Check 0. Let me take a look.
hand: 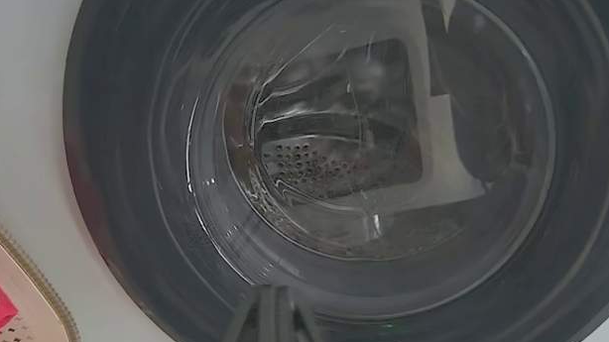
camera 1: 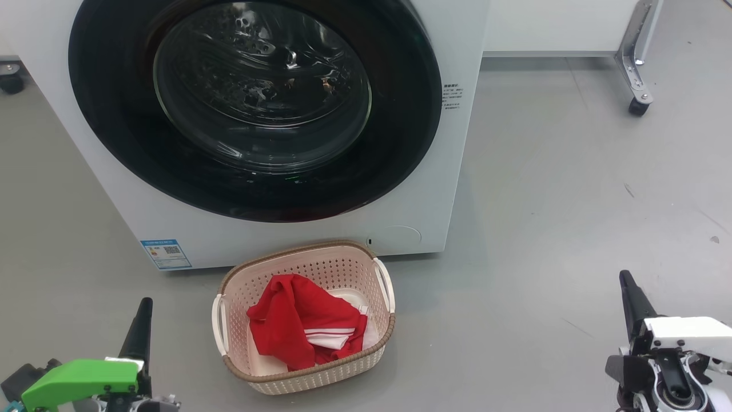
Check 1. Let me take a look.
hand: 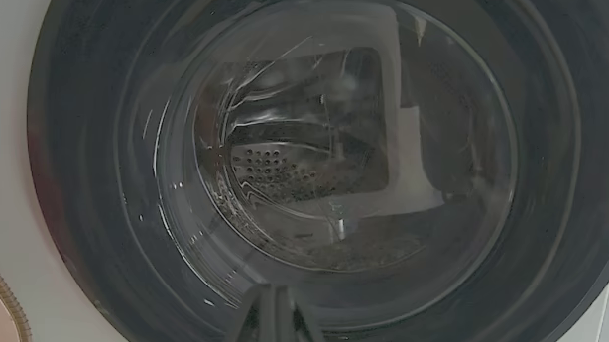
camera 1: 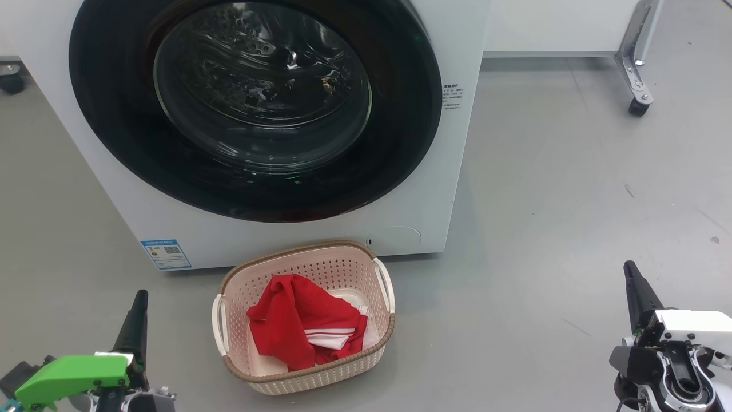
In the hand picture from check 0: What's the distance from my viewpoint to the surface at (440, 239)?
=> Roughly 0.430 m from the viewpoint.
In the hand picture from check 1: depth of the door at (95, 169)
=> The depth is 0.370 m.
